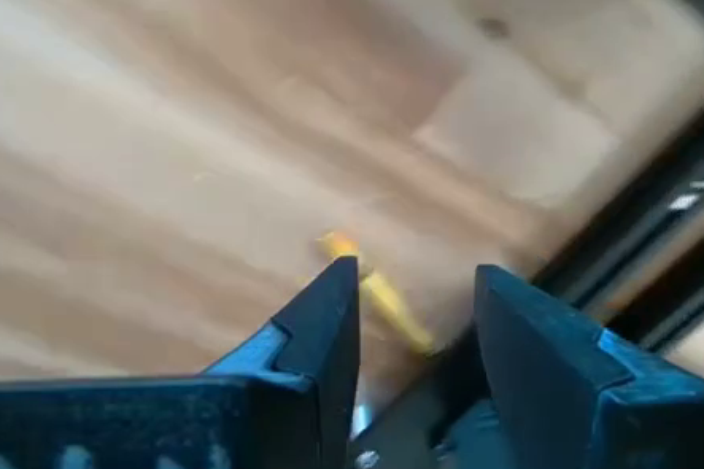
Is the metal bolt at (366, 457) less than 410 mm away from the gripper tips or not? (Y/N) Y
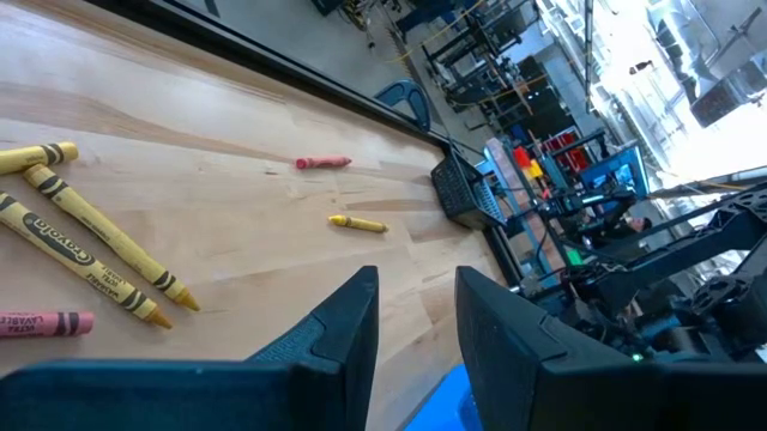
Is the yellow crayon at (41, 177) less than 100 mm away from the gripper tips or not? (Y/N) N
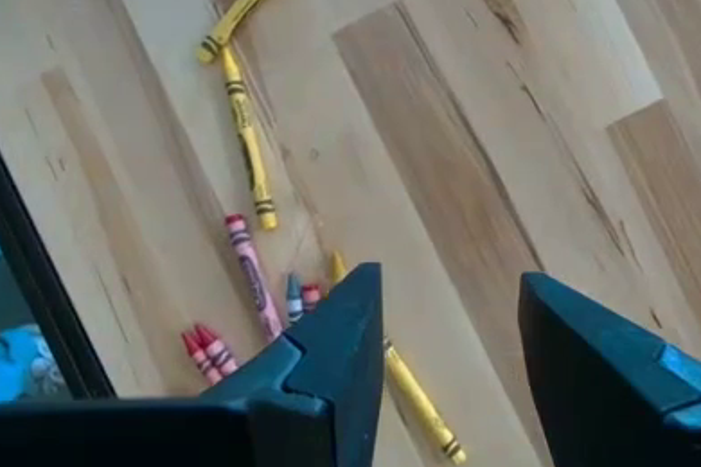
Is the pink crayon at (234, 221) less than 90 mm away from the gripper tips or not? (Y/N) N
